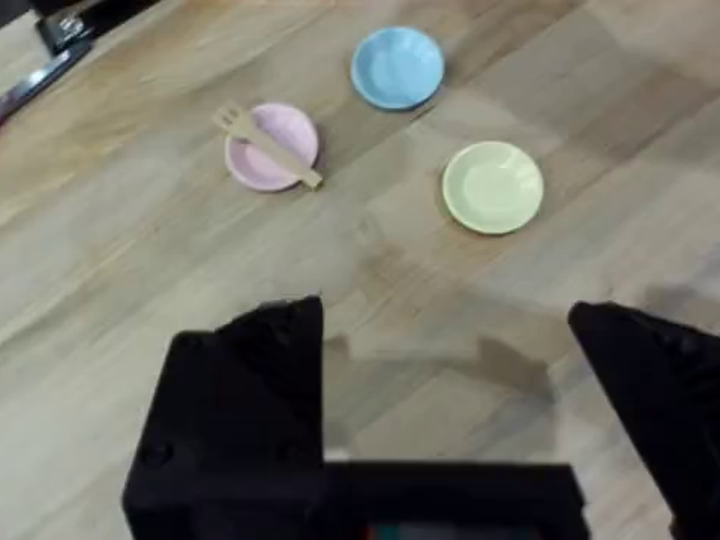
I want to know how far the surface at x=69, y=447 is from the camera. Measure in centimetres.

41.1 centimetres

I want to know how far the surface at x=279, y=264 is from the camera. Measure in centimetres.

44.6 centimetres

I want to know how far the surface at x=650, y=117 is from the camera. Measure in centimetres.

47.6 centimetres

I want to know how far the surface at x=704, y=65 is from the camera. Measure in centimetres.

48.8 centimetres

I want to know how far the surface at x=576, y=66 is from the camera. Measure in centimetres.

48.9 centimetres

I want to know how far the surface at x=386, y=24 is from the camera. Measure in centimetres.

50.2 centimetres

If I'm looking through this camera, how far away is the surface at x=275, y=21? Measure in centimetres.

50.4 centimetres

